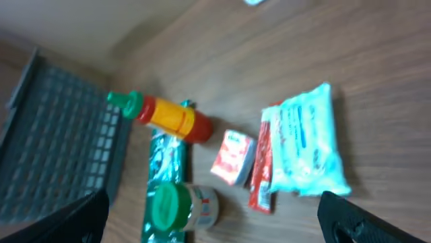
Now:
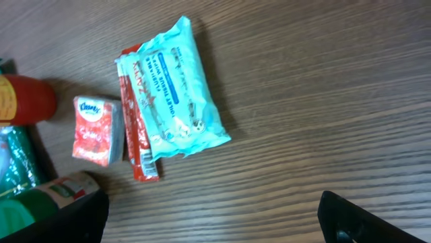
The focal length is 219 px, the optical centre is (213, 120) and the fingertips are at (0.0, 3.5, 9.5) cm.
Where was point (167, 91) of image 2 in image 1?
[298, 136]
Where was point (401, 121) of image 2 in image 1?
out of view
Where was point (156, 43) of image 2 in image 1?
[298, 100]
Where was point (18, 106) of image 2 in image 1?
[192, 128]
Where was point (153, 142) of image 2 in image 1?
[275, 174]
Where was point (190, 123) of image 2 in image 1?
[313, 166]
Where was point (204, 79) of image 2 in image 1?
[334, 133]
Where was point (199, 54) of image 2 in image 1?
[333, 113]
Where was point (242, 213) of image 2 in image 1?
out of view
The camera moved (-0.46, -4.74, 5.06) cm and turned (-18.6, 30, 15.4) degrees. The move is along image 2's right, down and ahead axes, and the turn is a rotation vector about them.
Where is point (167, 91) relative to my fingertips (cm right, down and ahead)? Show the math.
Same point in image 1: (298, 136)
Lens distortion: small
Corrected for the turn = (298, 136) rotated by (18.6, -30, -15.4) degrees = (172, 57)
Shift in y = 57 - 91 = -34 px
Pixels from centre = 57 - 120 = -63 px
Depth = (focal length × move down - pixels from centre × move ahead) / shift = (219 × (-4.74) - (-63) × 5.06) / (-34) = (-1038.06 - (-318.78)) / (-34) = -719.28 / (-34) = 21.2 cm
Right of the camera = (x - centre x) × depth / focal length = (167 - 213) × 21.2 / 219 = -4.5 cm
Down from the camera = (y - centre y) × depth / focal length = (91 - 120) × 21.2 / 219 = -2.8 cm
Offset = (right, down, depth) - fingertips = (-4.5, -2.8, 21.2) - (0.0, 3.5, 9.5) = (-4.5, -6.3, 11.7) cm
If I closed now, would that point be between the fingertips? no
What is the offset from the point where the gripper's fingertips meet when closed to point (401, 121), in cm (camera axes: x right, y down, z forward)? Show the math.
Same point in image 1: out of view, so can't triangulate
Depth by eye ≈ 18.2 cm
Right of the camera ≈ 15.8 cm
Down from the camera ≈ 0.0 cm
Offset = (right, down, depth) - fingertips = (15.8, 0.0, 18.2) - (0.0, 3.5, 9.5) = (15.8, -3.5, 8.7) cm
If I closed now, would that point be between the fingertips? no
